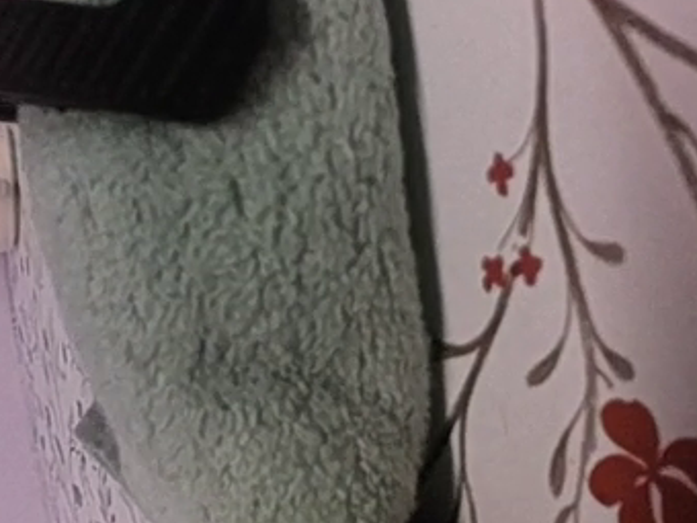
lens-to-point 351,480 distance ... 76 millimetres.
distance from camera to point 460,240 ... 81 millimetres.
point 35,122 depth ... 78 millimetres.
